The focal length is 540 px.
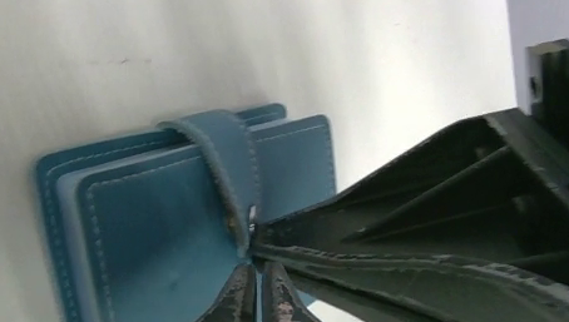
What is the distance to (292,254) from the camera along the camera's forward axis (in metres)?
0.149

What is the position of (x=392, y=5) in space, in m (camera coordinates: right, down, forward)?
(0.055, -0.079, 0.287)

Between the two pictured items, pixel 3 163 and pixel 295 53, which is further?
pixel 295 53

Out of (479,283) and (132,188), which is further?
(132,188)

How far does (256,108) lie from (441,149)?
0.070m

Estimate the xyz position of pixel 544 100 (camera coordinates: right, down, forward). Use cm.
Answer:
(6.5, -1.5, 14.0)

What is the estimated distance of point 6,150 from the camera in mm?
134

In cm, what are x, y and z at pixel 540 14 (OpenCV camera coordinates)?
(22.0, -12.6, 48.5)

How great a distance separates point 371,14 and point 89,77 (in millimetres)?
160

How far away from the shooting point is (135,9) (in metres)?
0.165

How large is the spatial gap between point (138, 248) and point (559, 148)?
0.346 ft

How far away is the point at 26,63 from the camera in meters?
0.139

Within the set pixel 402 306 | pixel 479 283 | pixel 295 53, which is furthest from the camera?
pixel 295 53

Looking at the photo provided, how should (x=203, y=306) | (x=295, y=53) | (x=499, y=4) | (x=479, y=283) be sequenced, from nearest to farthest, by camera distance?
1. (x=479, y=283)
2. (x=203, y=306)
3. (x=295, y=53)
4. (x=499, y=4)

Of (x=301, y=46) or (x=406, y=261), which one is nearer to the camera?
(x=406, y=261)

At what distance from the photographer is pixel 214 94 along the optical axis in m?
0.190

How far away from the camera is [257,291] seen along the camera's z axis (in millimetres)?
128

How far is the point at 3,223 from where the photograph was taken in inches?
5.23

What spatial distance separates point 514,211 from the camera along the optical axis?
0.448ft

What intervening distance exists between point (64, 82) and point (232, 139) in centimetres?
4.9

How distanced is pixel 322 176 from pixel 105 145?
0.078m

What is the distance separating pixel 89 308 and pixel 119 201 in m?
0.028

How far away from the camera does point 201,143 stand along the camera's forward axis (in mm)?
155
